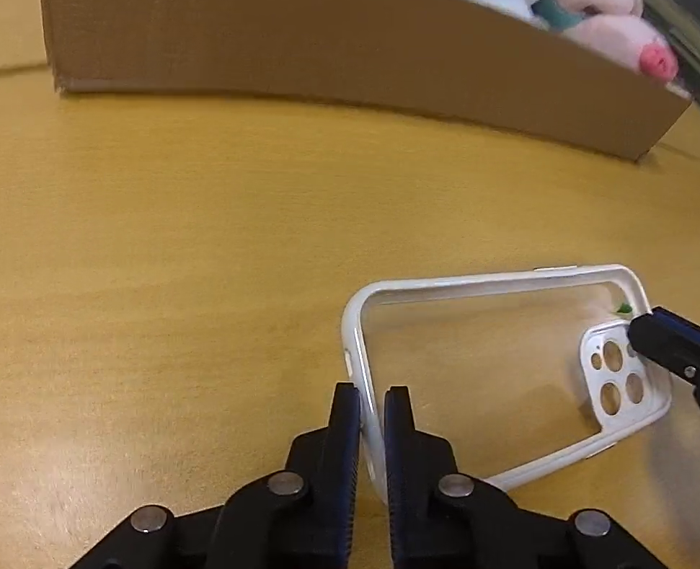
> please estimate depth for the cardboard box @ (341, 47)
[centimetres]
19.3
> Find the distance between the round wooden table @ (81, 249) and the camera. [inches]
5.8
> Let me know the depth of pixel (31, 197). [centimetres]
15.2
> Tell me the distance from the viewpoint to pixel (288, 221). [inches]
7.1
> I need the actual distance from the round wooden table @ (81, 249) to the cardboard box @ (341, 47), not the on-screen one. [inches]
5.8
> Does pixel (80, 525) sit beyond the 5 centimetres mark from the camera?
yes
